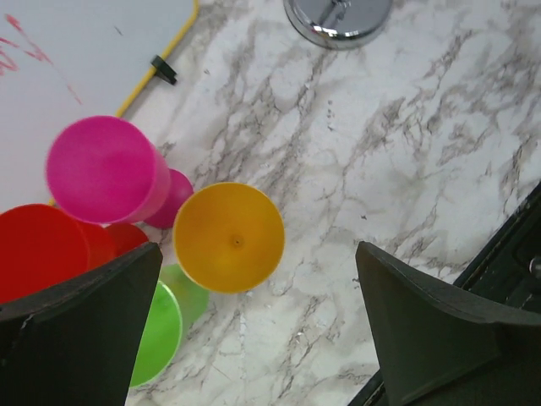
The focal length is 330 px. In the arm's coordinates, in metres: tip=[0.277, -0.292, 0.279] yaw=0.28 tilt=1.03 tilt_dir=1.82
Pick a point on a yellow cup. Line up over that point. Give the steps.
Yellow cup: at (228, 228)
Going straight down, the gripper lands at: (257, 254)
Offset right in the image ≈ -0.029 m
Offset up in the image ≈ 0.026 m
Image right, in the arm's axes = (cos(yaw), sin(yaw)) = (cos(0.28), sin(0.28)) = (0.961, 0.276)
Image up, in the arm's axes = (-sin(yaw), cos(yaw)) = (-0.276, 0.961)
Move = offset right * image right + offset up * image up = -0.029 * (0.961, 0.276) + 0.026 * (-0.276, 0.961) = (-0.035, 0.017) m
Target = tip + move = (0.277, -0.292) + (-0.035, 0.017) = (0.242, -0.275) m
Distance to move = sqrt((-0.035)^2 + 0.017^2) = 0.039 m
Lined up before the move (within 0.02 m)? 0.039 >= 0.02, so no
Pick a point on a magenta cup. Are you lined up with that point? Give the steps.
Magenta cup: at (107, 177)
Going straight down, the gripper lands at: (257, 254)
Offset right in the image ≈ -0.139 m
Offset up in the image ≈ 0.070 m
Image right, in the arm's axes = (cos(yaw), sin(yaw)) = (cos(0.28), sin(0.28)) = (0.961, 0.276)
Image up, in the arm's axes = (-sin(yaw), cos(yaw)) = (-0.276, 0.961)
Move = offset right * image right + offset up * image up = -0.139 * (0.961, 0.276) + 0.070 * (-0.276, 0.961) = (-0.153, 0.029) m
Target = tip + move = (0.277, -0.292) + (-0.153, 0.029) = (0.124, -0.263) m
Distance to move = sqrt((-0.153)^2 + 0.029^2) = 0.156 m
Lined up (within 0.02 m)? 0.156 >= 0.02, so no
